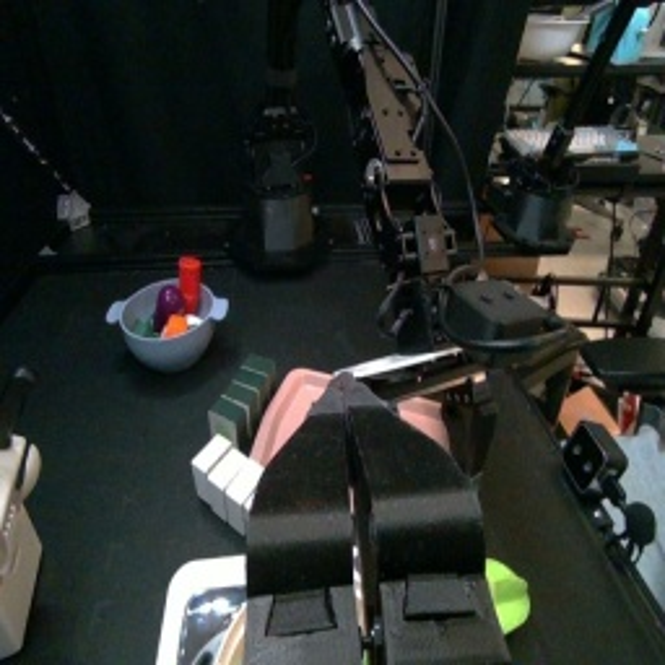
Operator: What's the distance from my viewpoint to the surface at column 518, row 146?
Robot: about 104 cm
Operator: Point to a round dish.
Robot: column 164, row 326
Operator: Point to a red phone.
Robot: I don't see a red phone.
